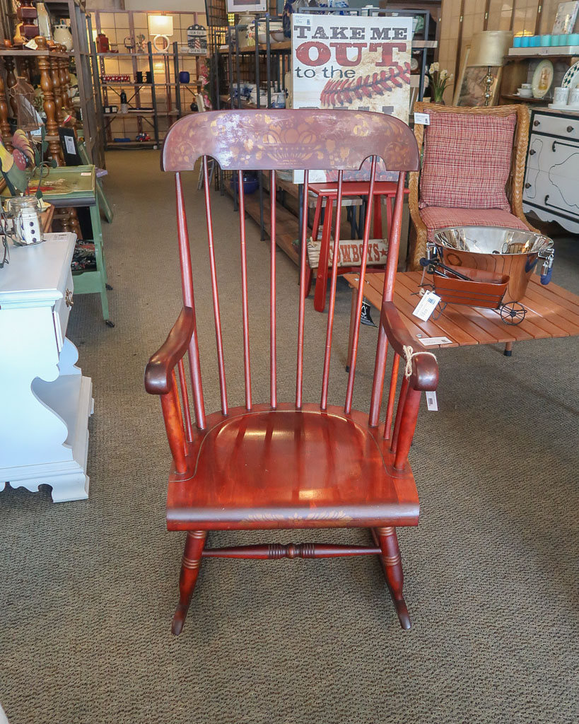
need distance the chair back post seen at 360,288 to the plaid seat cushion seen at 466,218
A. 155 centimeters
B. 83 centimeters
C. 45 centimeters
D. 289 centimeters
A
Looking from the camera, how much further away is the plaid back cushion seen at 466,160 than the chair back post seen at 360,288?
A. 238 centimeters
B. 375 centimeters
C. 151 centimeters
C
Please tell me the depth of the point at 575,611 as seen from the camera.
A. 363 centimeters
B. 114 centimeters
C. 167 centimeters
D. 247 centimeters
D
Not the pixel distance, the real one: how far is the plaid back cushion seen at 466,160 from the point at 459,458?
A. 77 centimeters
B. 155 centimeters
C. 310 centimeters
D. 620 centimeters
B
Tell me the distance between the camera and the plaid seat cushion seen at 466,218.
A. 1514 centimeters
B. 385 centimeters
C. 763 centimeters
B
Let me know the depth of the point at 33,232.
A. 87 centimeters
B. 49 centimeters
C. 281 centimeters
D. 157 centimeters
C
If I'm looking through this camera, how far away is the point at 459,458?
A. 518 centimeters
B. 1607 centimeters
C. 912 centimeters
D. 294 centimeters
D
